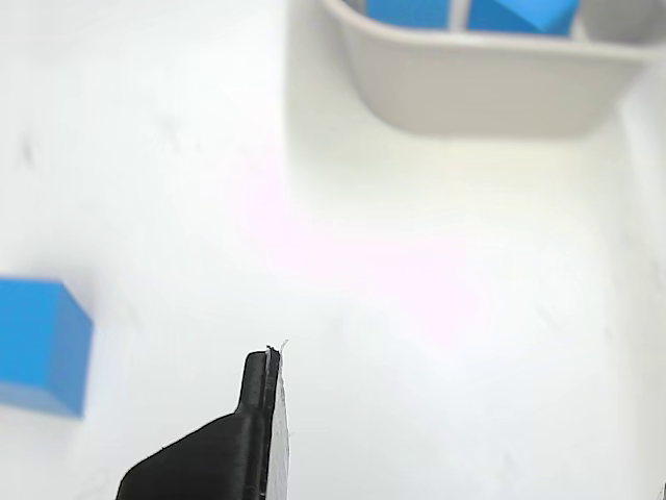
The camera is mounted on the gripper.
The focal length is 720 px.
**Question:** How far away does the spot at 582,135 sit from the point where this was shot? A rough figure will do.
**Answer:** 40 centimeters.

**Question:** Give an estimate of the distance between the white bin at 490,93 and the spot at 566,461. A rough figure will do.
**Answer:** 19 centimeters.

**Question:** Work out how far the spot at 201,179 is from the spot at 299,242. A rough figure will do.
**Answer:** 7 centimeters.

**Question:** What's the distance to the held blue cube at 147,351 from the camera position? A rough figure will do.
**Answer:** Held blue cube not found.

